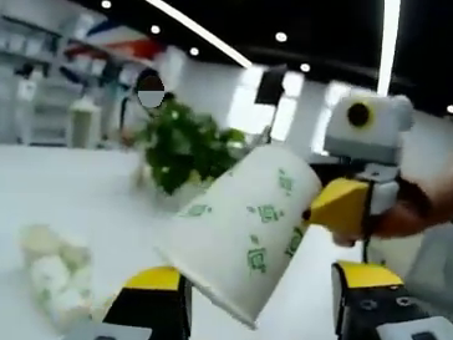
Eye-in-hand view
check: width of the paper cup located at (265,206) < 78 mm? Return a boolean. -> True
